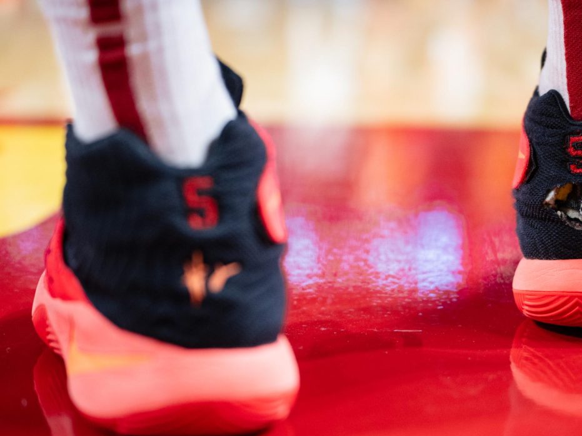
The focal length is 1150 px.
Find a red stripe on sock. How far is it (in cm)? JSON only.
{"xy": [119, 82], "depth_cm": 45.5}
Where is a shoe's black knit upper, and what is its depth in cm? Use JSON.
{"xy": [162, 239], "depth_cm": 45.0}
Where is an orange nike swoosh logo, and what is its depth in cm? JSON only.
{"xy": [97, 360], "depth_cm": 46.7}
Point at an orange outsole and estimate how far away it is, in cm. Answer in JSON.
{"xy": [175, 410], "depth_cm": 45.1}
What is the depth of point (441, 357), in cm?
54.3
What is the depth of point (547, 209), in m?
0.577
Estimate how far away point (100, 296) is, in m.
0.471
